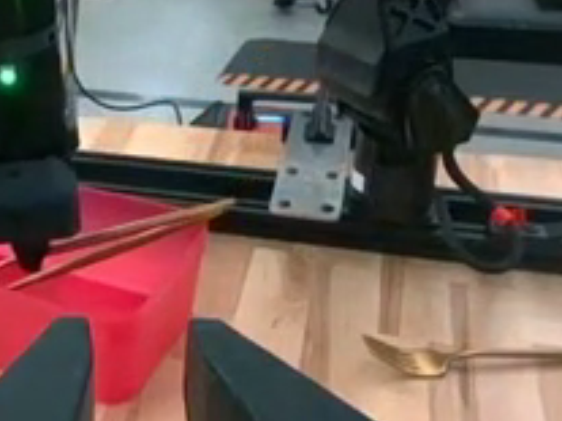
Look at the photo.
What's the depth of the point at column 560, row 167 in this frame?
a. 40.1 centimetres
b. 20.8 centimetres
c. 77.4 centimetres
c
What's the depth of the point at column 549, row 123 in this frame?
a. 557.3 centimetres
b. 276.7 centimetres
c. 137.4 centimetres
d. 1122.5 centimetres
b
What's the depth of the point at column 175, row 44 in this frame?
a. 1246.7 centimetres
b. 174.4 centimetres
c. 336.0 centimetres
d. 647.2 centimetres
c
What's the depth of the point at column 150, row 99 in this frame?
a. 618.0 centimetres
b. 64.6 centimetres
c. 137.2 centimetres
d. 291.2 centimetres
d
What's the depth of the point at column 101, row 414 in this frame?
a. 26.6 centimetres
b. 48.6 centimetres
b
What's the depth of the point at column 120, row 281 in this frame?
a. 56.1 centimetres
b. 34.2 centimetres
a
